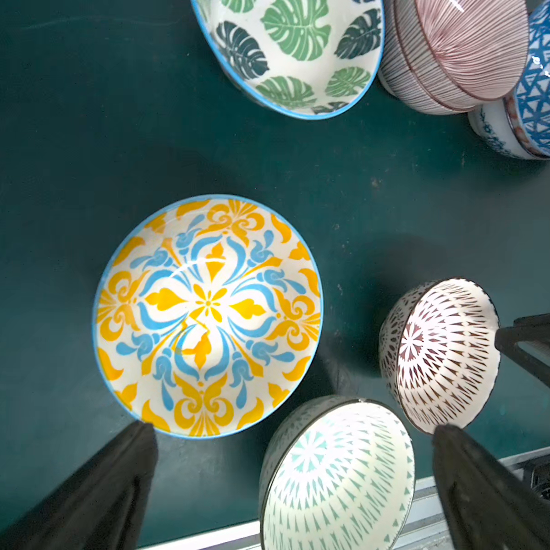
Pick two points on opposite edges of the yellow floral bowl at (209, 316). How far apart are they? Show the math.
Real size: about 11.7 cm
Opposite edges: (109, 261), (306, 370)
Size in pixels = sqrt((306 - 109)^2 + (370 - 261)^2) = 225 px
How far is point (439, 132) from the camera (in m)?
0.292
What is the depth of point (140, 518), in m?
0.088
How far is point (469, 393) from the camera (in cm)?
25.5
